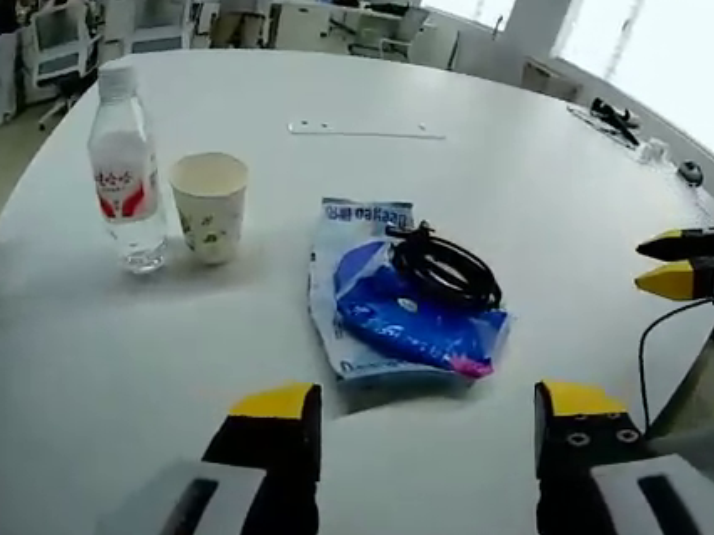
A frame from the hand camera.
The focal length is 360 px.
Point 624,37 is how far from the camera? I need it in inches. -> About 64.4 in
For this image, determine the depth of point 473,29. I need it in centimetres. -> About 298.9 cm
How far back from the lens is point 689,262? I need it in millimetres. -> About 174 mm
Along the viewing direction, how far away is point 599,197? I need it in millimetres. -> About 599 mm
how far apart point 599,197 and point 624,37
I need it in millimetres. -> About 2334 mm
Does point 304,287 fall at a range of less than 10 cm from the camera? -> No
